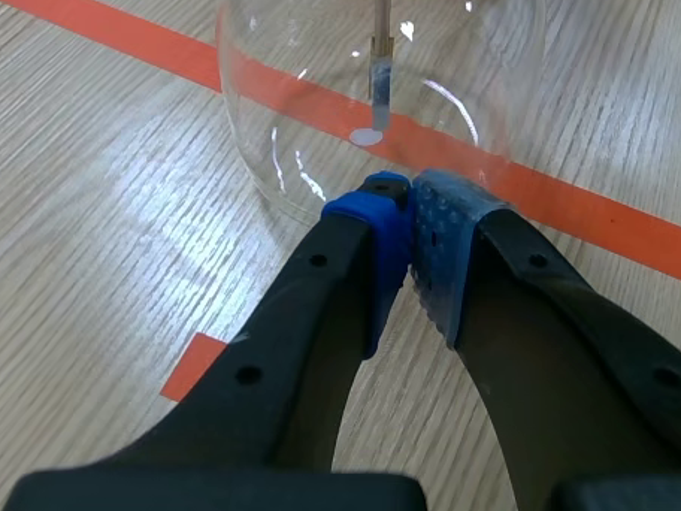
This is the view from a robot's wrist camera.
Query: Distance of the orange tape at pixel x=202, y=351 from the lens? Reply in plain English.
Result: The scene depth at the orange tape at pixel x=202, y=351 is 16.9 cm.
